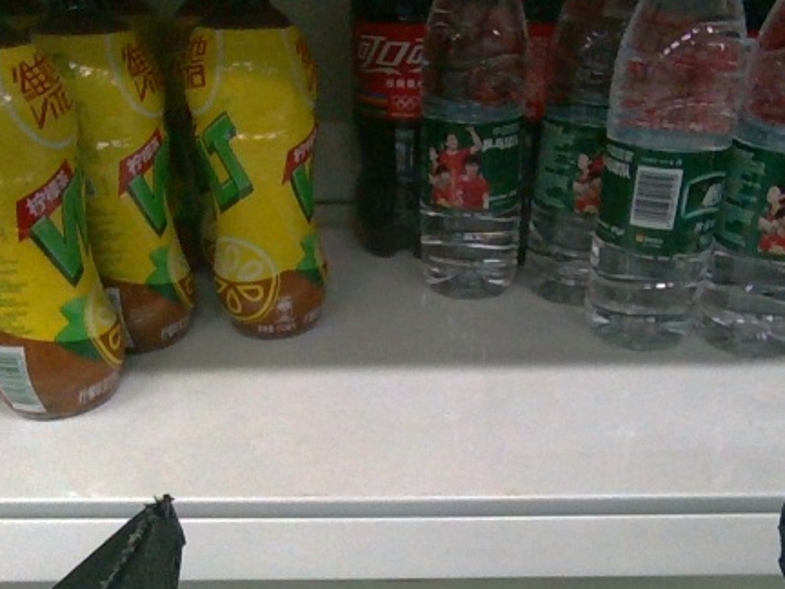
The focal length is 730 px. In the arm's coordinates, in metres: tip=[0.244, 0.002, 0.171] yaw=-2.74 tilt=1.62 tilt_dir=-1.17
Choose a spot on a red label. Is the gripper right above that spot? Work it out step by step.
Red label: at (387, 49)
Spot straight below the gripper: below the picture
Offset right in the picture ≈ -0.020 m
Offset up in the picture ≈ 0.420 m
Picture right, in the arm's axes = (cos(yaw), sin(yaw)) = (cos(-2.74), sin(-2.74)) = (-0.920, -0.391)
Picture up, in the arm's axes = (-sin(yaw), cos(yaw)) = (0.391, -0.920)
Move = offset right × picture right + offset up × picture up = -0.020 × (-0.920, -0.391) + 0.420 × (0.391, -0.920) = (0.183, -0.379) m
Goal = tip + move = (0.244, 0.002) + (0.183, -0.379) = (0.427, -0.377) m
Length of the move = √(0.183² + (-0.379)²) = 0.421 m
Lined up (within 0.02 m)? 0.421 ≥ 0.02, so no
